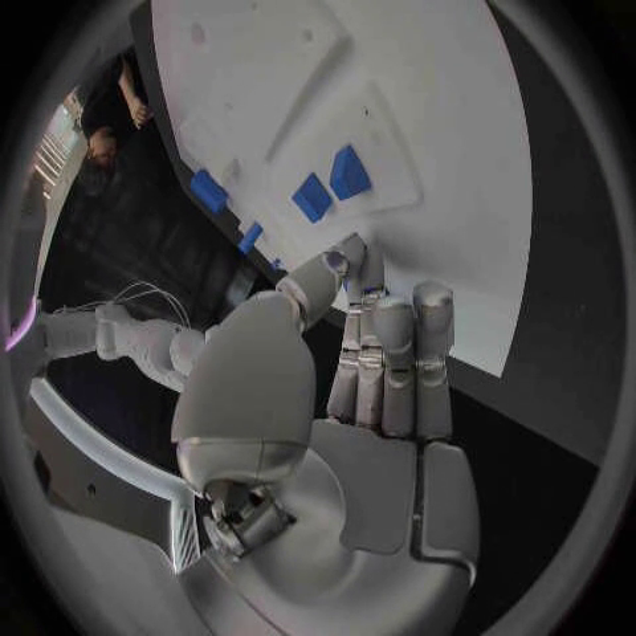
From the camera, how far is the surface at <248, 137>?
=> 11.0 centimeters
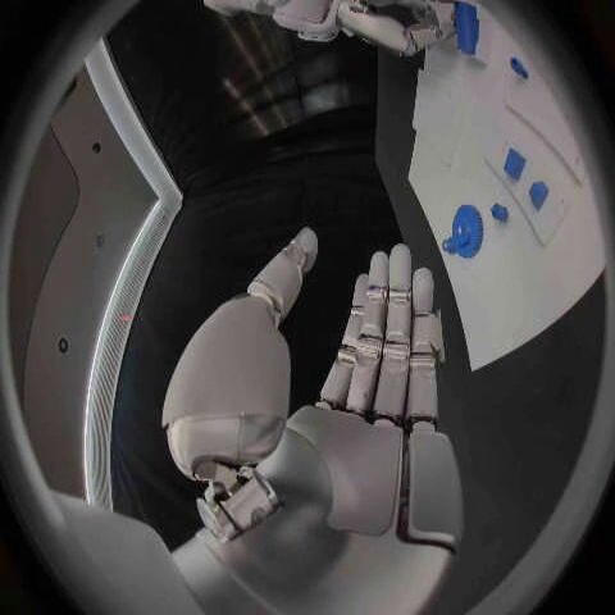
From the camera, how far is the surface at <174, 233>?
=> 113.5 centimeters
